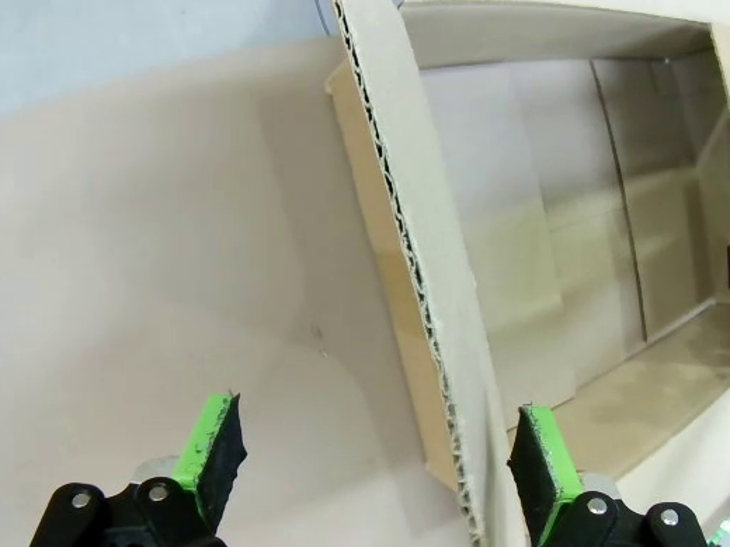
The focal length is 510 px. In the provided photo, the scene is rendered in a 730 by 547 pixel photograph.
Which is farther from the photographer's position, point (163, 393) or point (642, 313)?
point (642, 313)

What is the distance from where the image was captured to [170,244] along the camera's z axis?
26.4 cm

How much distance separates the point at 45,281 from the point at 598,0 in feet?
1.09

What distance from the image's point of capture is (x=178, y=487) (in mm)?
89

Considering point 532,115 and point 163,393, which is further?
point 532,115

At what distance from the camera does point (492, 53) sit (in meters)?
0.29

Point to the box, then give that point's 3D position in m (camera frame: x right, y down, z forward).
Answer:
[562, 225], at (0.140, -0.035, 0.343)

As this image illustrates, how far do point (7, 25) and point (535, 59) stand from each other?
349 mm

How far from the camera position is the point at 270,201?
0.925ft

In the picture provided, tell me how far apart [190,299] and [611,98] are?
34.5cm

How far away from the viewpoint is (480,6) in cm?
20.2

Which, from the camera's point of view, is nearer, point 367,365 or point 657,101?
point 367,365

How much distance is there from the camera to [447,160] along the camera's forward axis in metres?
0.31

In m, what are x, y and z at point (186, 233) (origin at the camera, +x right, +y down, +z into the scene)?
(-0.098, -0.022, 0.266)

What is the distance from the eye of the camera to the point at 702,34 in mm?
291

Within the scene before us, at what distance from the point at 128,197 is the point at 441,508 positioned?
11.18 inches

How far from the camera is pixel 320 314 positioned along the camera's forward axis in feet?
0.96

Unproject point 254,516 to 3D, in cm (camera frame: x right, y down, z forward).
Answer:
(-6.7, 14.9, 28.2)
